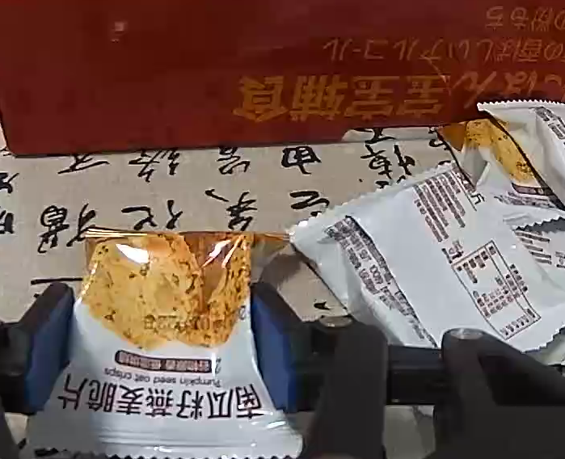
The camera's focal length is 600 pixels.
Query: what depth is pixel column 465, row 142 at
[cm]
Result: About 23 cm
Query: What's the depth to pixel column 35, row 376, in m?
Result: About 0.10 m
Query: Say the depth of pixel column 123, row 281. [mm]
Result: About 143 mm
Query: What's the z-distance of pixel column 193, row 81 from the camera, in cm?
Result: About 20 cm
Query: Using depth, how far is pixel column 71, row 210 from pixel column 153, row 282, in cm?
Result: About 7 cm
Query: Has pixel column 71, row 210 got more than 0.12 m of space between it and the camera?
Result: Yes
